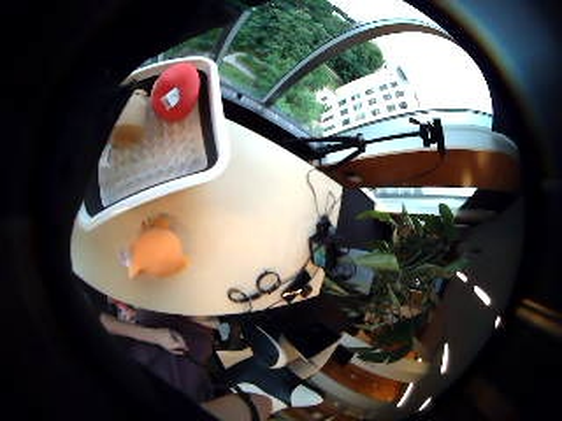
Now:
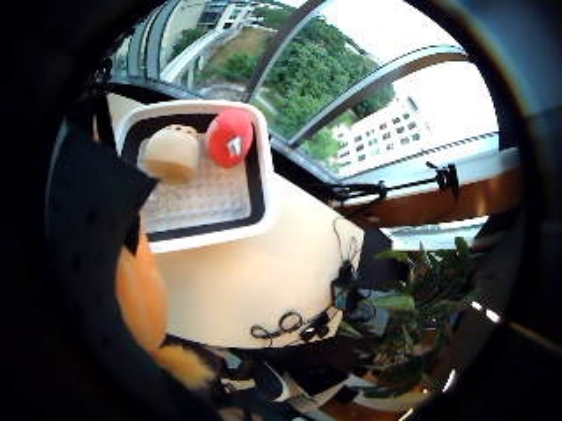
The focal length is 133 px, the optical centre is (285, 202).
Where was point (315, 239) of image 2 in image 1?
[286, 192]
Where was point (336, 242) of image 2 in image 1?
[311, 196]
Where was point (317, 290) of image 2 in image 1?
[293, 247]
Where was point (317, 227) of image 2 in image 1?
[288, 179]
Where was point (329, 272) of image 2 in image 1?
[305, 228]
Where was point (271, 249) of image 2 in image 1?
[237, 205]
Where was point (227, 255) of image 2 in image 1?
[190, 214]
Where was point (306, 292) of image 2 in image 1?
[282, 249]
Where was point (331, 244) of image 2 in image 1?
[305, 198]
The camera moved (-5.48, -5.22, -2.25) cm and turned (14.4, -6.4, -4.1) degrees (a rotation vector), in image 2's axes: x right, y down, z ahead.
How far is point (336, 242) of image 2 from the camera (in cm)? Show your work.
Match in image 1: (311, 196)
Lens distortion: small
Without the rotation = (311, 196) rotated by (-14.4, 6.4, 4.1) degrees = (327, 233)
Shift in x = 327 − 336 = -9 px, too small to triangulate
Depth ≈ 51.8 cm
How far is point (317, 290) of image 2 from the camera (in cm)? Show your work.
Match in image 1: (293, 247)
Lens distortion: too large to triangulate
Depth ≈ 43.4 cm
